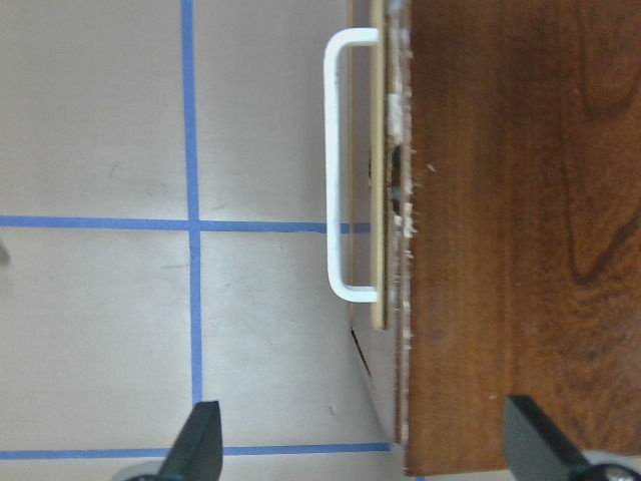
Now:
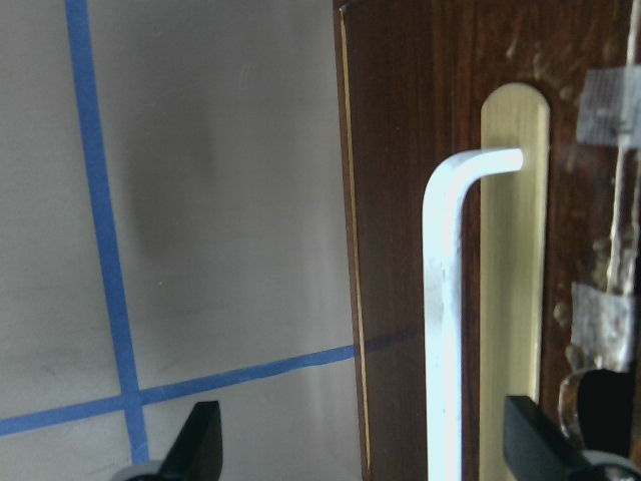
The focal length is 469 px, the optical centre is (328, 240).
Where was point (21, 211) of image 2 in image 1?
[146, 92]
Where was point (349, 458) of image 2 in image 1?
[338, 311]
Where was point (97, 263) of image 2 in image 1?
[184, 130]
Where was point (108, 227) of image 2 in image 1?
[192, 109]
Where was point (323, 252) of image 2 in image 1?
hidden
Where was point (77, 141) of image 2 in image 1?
[181, 52]
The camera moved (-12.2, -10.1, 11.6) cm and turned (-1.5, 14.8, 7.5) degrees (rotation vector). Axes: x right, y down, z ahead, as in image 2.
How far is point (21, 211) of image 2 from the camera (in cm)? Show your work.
In image 1: (146, 92)
Lens distortion: small
With the camera's turn undone = (146, 92) rotated by (1.5, -14.8, -7.5) degrees = (-38, 92)
Parallax in y = 92 - 211 = -119 px
Pixels from centre = 92 - 240 = -148 px
Depth = (focal length * move down - pixels from centre * move ahead) / parallax = (469 * (-10.1) - (-148) * 11.6) / (-119) = (-4736.9 - (-1716.8)) / (-119) = -3020.1 / (-119) = 25.4 cm
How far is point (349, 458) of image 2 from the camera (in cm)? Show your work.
In image 1: (338, 311)
Lens distortion: small
With the camera's turn undone = (338, 311) rotated by (1.5, -14.8, -7.5) degrees = (224, 306)
Parallax in y = 306 - 458 = -152 px
Pixels from centre = 306 - 240 = 66 px
Depth = (focal length * move down - pixels from centre * move ahead) / parallax = (469 * (-10.1) - 66 * 11.6) / (-152) = (-4736.9 - 765.6) / (-152) = -5502.5 / (-152) = 36.2 cm
